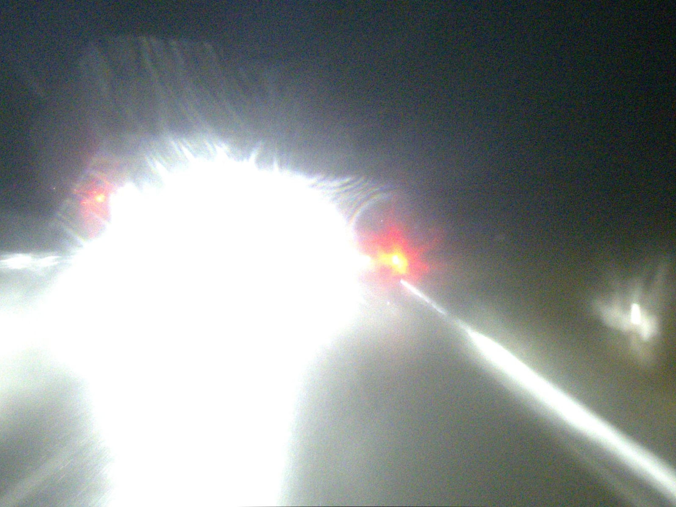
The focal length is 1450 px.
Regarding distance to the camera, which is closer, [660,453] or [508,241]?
[660,453]

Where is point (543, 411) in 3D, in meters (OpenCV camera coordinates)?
(1.77, 1.36, 12.47)

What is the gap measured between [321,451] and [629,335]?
153 inches

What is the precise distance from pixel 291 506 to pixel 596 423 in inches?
177

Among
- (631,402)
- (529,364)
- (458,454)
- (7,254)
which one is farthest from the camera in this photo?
(7,254)

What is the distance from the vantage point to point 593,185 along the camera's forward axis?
3550 centimetres

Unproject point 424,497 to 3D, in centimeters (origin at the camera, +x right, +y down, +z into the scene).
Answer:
(49, 136, 814)

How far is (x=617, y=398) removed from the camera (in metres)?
12.1

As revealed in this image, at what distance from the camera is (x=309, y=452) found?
9.87m

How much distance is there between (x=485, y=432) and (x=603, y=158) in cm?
3321

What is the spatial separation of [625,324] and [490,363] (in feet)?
13.6

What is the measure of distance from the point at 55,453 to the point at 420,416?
345 centimetres

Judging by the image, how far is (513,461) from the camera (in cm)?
968

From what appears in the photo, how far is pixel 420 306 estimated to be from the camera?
27.4m

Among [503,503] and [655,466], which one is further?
[655,466]

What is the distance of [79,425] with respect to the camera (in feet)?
34.4

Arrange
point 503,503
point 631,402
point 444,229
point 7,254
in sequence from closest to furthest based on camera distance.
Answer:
1. point 503,503
2. point 631,402
3. point 444,229
4. point 7,254

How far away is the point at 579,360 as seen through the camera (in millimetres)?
13673

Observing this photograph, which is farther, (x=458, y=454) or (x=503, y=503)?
(x=458, y=454)

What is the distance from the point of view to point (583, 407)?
38.6 feet

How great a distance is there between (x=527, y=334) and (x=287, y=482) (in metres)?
9.50

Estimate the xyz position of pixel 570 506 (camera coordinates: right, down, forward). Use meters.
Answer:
(1.26, 1.37, 7.85)

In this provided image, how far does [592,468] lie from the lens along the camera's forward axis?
9.28 m
